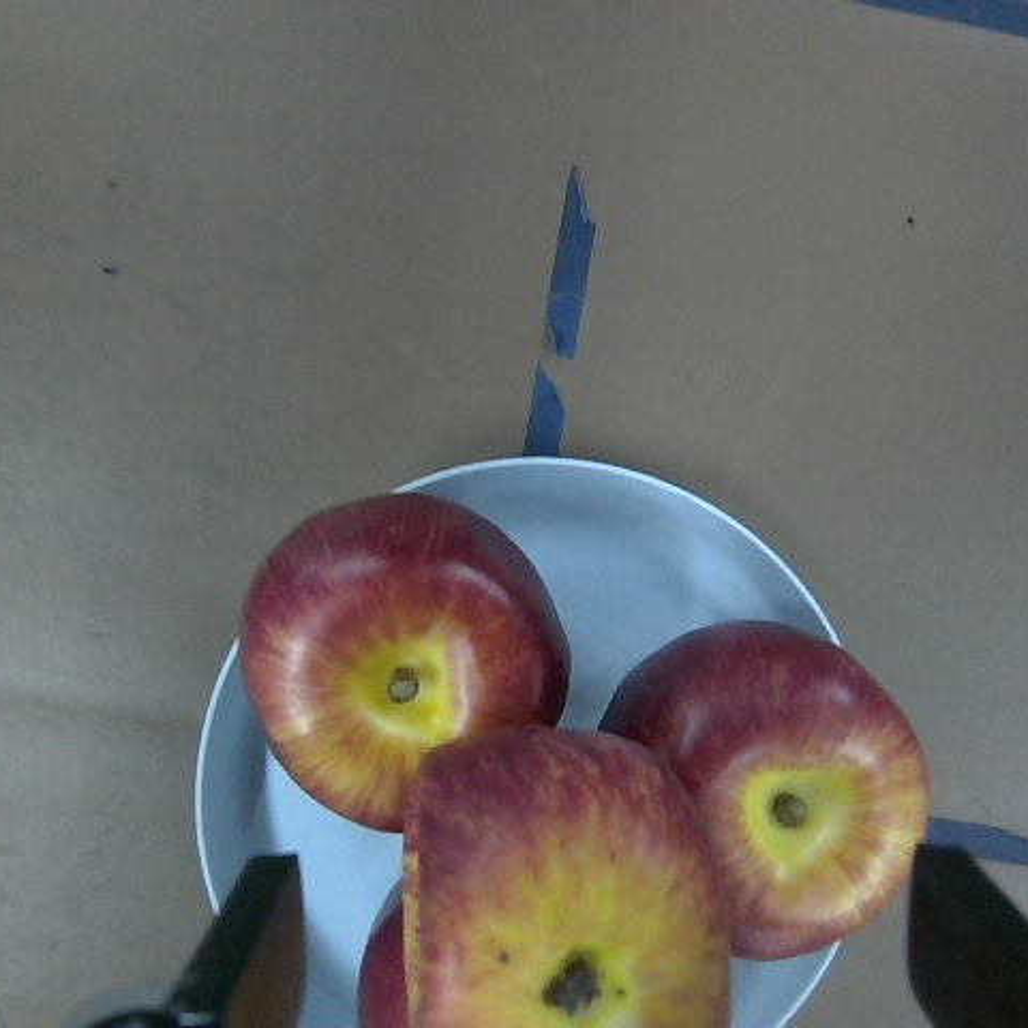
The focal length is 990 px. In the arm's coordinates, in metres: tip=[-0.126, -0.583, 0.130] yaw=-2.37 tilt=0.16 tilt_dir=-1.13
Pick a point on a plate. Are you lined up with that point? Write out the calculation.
Plate: at (639, 557)
Going straight down, the gripper lands at: (601, 875)
Error right in the image ≈ 0.025 m
Error up in the image ≈ 0.052 m
Image right, in the arm's axes = (cos(yaw), sin(yaw)) = (cos(-2.37), sin(-2.37)) = (-0.717, -0.697)
Image up, in the arm's axes = (-sin(yaw), cos(yaw)) = (0.697, -0.717)
Move = error right · image right + error up · image up = 0.025 · (-0.717, -0.697) + 0.052 · (0.697, -0.717) = (0.018, -0.055) m
Goal = tip + move = (-0.126, -0.583) + (0.018, -0.055) = (-0.108, -0.638) m
Length of the move = √(0.018² + (-0.055)²) = 0.058 m
Lined up (within 0.02 m)? 0.058 ≥ 0.02, so no
